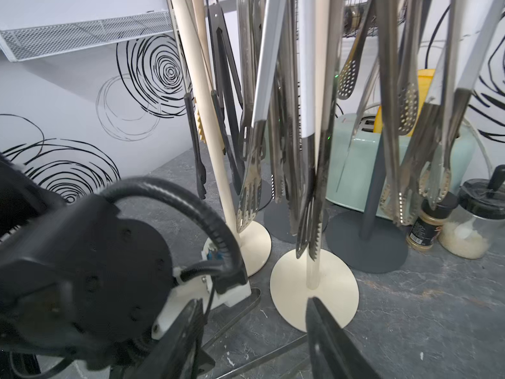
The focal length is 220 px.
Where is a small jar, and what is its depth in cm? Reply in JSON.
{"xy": [483, 213], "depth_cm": 31.0}
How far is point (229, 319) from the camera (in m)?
0.336
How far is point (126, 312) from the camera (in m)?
0.109
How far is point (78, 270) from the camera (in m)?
0.096
